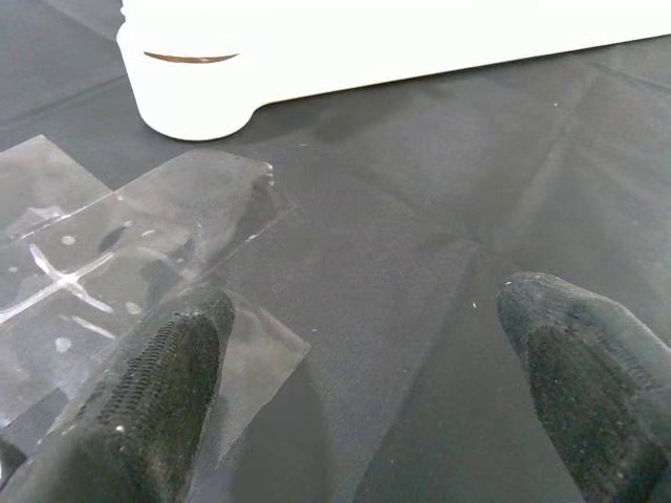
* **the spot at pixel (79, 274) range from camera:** 16.1 cm
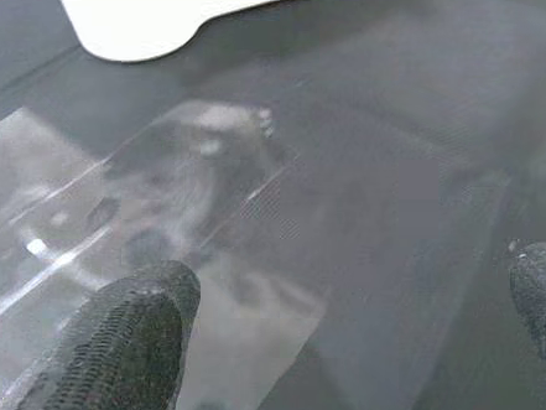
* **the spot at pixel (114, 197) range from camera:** 19.9 cm
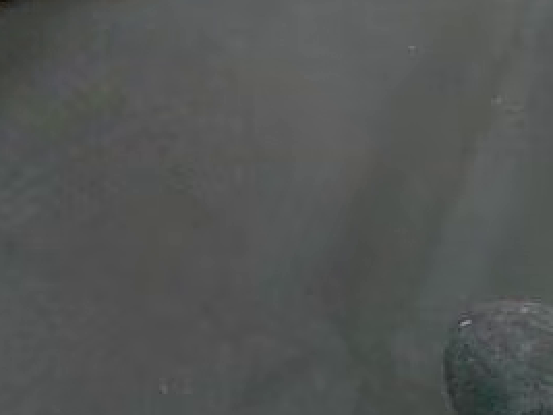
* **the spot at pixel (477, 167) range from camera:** 21.6 cm
